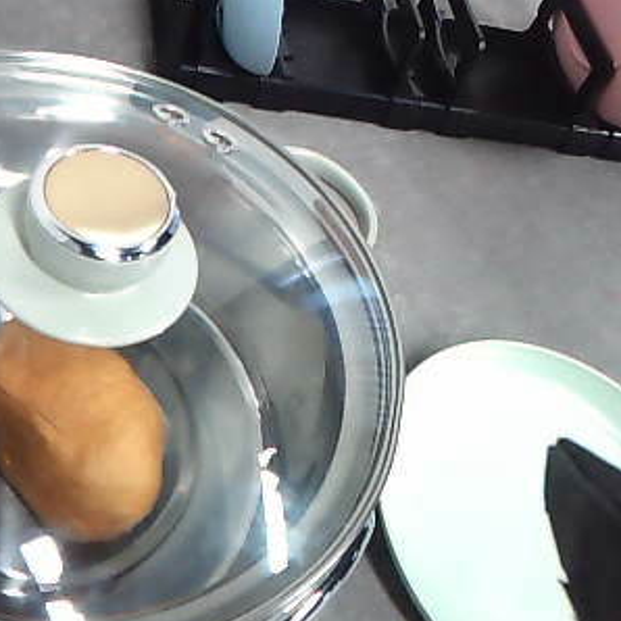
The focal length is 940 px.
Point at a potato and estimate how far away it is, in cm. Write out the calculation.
Position in the image: (71, 421)
Edges: (0, 330), (141, 519)
Span in the image = √((141 - 0)² + (519 - 330)²) = 236 px
Physical span ≈ 8.9 cm
Distance = focal length × physical span / span in the image = 940 × 8.9 / 236 = 35.4 cm
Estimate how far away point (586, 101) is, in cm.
70.0
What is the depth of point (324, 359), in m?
0.383
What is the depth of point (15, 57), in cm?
38.6
